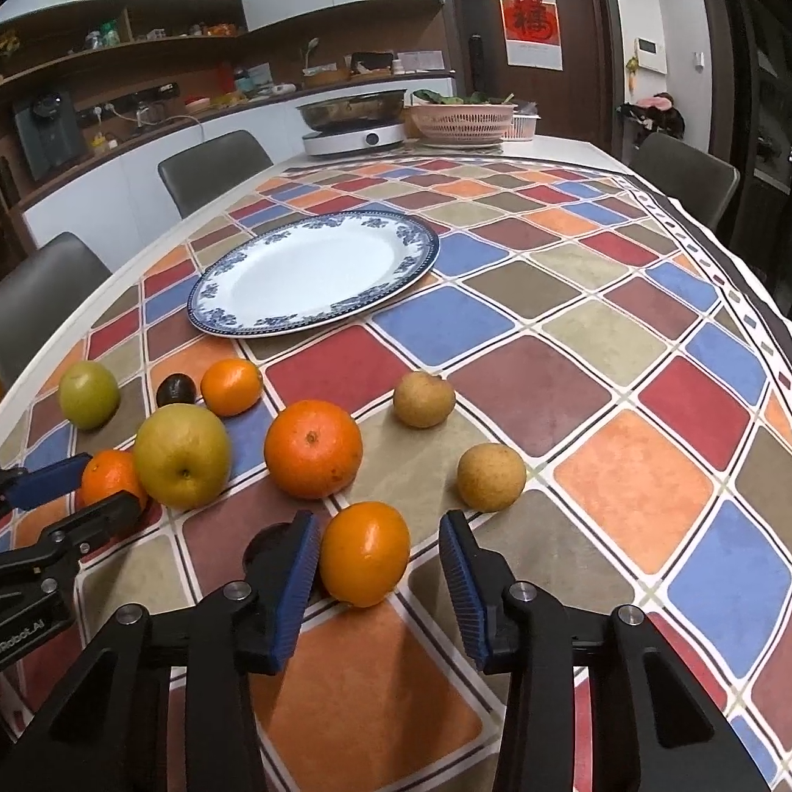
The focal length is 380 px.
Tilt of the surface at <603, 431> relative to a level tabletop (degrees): 0°
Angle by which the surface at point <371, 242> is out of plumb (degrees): 83°
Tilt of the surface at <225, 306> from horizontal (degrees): 14°
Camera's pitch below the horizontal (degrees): 46°
